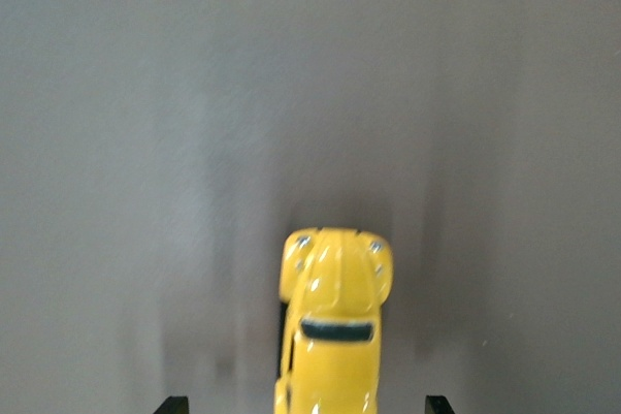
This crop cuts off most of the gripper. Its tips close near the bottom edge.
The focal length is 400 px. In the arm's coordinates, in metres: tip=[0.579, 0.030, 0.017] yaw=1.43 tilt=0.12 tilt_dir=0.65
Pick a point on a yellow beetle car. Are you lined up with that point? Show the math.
Yellow beetle car: pixel (335, 276)
Spot straight below the gripper: (308, 403)
Gap right in the image ≈ 0.013 m
Gap up in the image ≈ 0.053 m
Image right, in the arm's axes = (cos(yaw), sin(yaw)) = (cos(1.43), sin(1.43)) = (0.140, 0.990)
Image up, in the arm's axes = (-sin(yaw), cos(yaw)) = (-0.990, 0.140)
Move = gap right × image right + gap up × image up = 0.013 × (0.140, 0.990) + 0.053 × (-0.990, 0.140) = (-0.051, 0.020) m
New position = tip + move = (0.579, 0.030) + (-0.051, 0.020) = (0.528, 0.050) m
Length of the move = √((-0.051)² + 0.020²) = 0.055 m
Lined up (within 0.02 m)? 0.055 ≥ 0.02, so no
